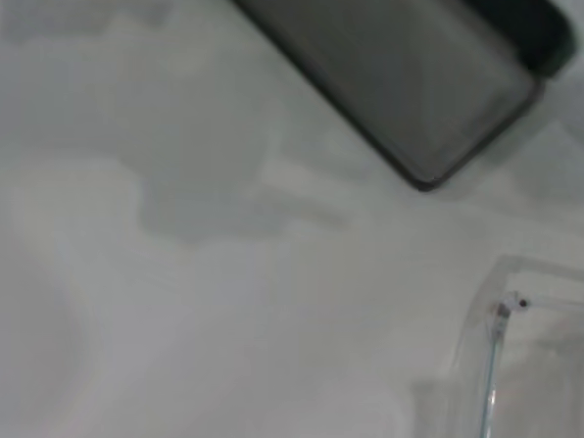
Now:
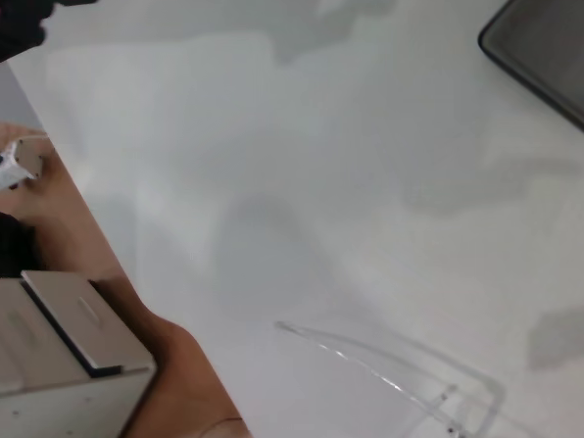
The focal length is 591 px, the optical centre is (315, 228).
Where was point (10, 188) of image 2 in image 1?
out of view
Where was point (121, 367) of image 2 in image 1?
out of view
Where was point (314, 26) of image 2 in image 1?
out of view
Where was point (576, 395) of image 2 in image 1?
[256, 357]
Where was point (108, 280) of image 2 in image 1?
out of view
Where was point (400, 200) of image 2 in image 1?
[80, 137]
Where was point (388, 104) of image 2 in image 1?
[76, 24]
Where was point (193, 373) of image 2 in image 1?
out of view
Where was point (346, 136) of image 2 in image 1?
[20, 57]
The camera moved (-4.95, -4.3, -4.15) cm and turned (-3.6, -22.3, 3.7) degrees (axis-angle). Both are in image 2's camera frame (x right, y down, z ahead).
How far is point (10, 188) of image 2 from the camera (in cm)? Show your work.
Same point in image 1: out of view, so can't triangulate
Depth by eye ≈ 170.9 cm
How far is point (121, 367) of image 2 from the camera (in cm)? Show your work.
Same point in image 1: out of view, so can't triangulate
Depth by eye ≈ 125.9 cm
